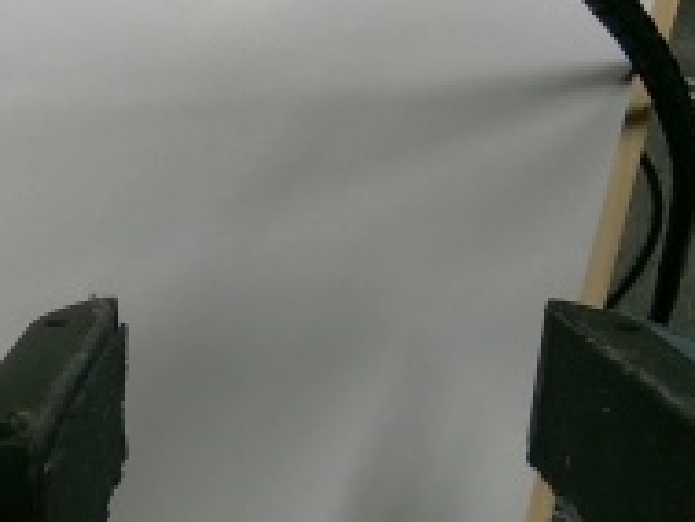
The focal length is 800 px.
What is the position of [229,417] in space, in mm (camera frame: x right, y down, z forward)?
(-25, 33, 166)

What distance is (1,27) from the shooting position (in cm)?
25.8

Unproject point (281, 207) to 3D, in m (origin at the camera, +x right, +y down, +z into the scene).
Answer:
(-0.018, -0.014, 0.208)

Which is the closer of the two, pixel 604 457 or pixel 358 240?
pixel 604 457

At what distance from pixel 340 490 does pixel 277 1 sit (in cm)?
17.9

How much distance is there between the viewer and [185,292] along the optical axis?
0.188 metres

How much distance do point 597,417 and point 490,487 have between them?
0.236 feet

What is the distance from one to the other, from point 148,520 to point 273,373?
0.042m

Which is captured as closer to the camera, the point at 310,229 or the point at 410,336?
the point at 410,336

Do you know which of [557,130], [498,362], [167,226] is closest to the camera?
[498,362]

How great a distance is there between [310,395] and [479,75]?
0.125m

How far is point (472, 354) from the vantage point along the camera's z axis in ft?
0.593

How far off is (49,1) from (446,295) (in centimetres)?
17.7

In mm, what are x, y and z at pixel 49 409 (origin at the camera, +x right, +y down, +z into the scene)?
(-29, 14, 74)

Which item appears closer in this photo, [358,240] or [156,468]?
[156,468]

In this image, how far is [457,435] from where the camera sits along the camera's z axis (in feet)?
0.547

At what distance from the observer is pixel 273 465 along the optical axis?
0.522ft

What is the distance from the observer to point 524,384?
0.176m

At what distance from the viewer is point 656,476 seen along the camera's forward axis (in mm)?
82

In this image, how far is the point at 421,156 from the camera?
224 millimetres

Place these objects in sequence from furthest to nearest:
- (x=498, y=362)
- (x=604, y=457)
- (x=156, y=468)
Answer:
(x=498, y=362)
(x=156, y=468)
(x=604, y=457)

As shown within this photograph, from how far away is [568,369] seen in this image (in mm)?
100

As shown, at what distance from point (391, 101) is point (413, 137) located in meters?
0.017
